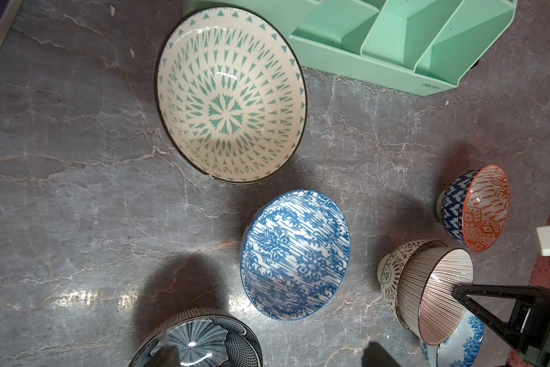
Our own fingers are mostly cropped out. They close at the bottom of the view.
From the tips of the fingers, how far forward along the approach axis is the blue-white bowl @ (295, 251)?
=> 0.170 meters.
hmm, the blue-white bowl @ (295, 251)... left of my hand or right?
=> Right.
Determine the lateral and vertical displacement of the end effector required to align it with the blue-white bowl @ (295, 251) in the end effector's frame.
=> 0.029 meters to the right, 0.070 meters down.
